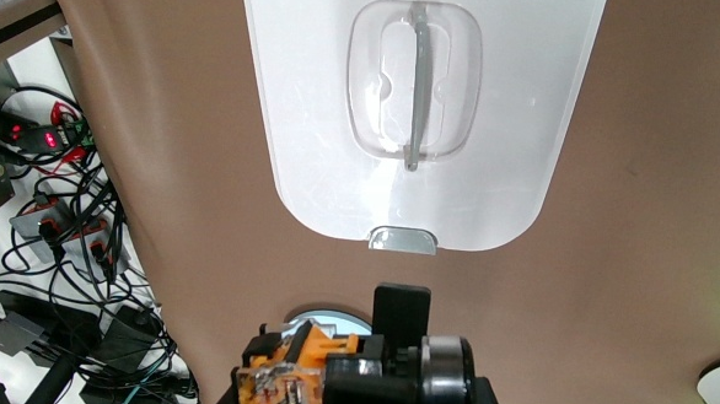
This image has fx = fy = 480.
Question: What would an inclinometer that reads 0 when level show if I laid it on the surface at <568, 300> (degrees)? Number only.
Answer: 0

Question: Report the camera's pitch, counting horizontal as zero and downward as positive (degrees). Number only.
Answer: 50

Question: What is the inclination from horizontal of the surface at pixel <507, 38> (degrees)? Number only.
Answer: 2

